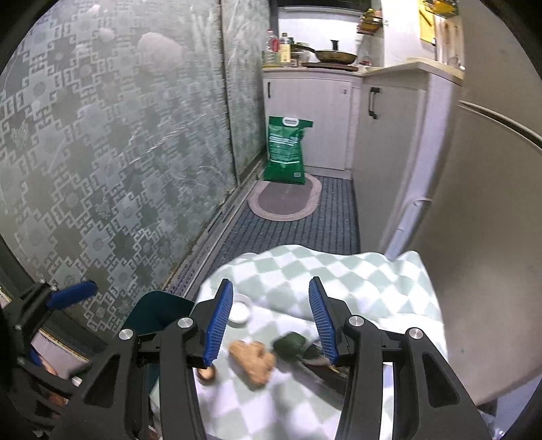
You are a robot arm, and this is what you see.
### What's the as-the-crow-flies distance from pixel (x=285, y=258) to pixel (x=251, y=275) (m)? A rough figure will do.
0.06 m

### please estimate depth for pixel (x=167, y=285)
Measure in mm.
593 mm

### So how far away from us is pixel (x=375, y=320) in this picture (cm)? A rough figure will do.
18 cm

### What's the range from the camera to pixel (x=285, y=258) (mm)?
283 mm

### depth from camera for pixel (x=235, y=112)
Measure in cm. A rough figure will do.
91 cm

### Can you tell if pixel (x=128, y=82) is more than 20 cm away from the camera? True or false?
True

